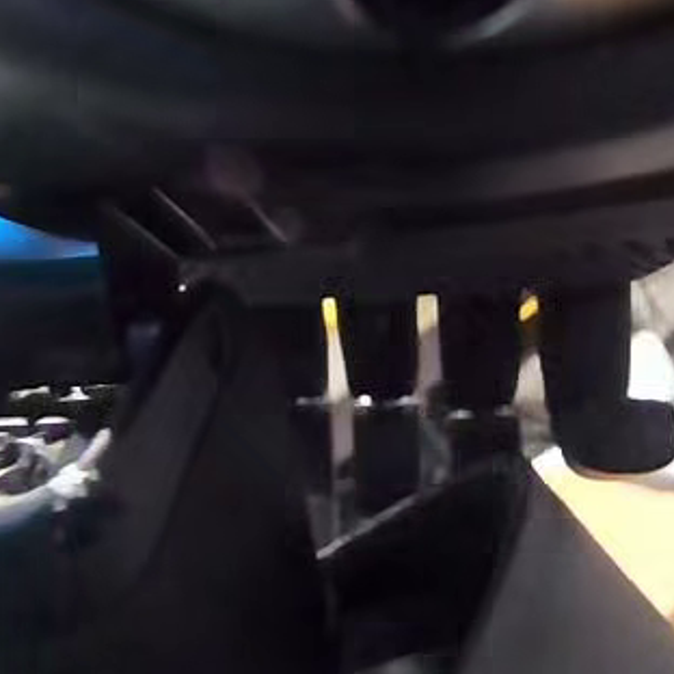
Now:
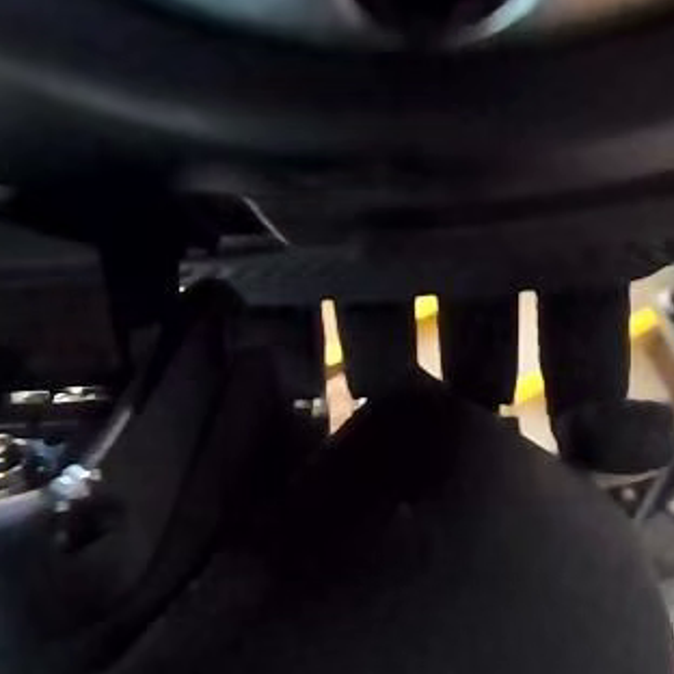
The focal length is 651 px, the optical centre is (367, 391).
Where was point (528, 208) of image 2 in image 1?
on the gripper
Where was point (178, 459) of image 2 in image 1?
on the gripper
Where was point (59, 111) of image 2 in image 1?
on the gripper
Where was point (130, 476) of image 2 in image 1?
on the gripper
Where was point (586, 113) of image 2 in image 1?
on the gripper
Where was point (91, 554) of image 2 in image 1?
on the gripper
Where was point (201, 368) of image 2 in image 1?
on the gripper
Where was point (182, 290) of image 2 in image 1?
on the gripper
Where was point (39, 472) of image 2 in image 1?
on the gripper
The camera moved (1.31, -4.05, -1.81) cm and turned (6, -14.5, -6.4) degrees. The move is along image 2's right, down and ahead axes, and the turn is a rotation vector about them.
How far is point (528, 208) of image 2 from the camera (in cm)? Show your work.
Same point in image 1: it moves with the camera, so can't triangulate
Depth ≈ 6.4 cm
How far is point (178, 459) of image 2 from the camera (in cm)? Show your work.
Same point in image 1: it moves with the camera, so can't triangulate
Depth ≈ 6.2 cm
